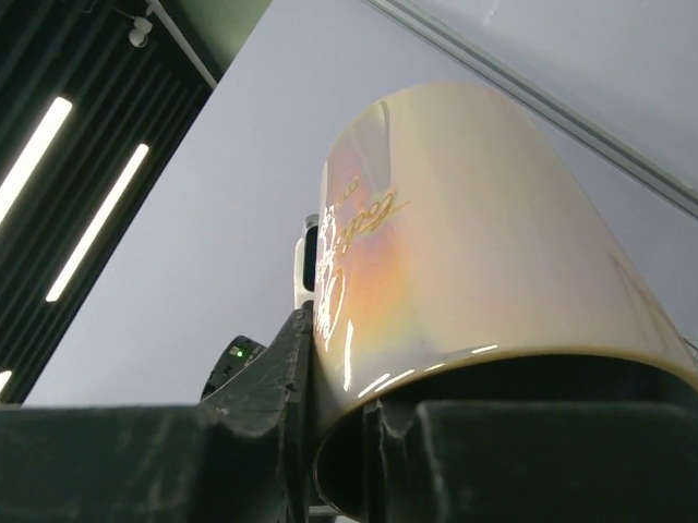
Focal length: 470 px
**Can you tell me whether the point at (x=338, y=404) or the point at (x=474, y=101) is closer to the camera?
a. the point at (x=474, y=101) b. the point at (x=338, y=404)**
b

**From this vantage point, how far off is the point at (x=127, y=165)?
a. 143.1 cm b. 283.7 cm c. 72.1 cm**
b

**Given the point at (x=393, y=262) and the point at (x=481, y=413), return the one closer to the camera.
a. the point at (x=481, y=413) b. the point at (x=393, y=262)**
a

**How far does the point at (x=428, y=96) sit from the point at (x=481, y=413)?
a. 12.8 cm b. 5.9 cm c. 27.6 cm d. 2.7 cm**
a

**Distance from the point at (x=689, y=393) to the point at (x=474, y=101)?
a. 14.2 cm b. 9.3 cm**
b

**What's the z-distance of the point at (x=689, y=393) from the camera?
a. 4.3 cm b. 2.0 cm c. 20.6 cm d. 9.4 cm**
d

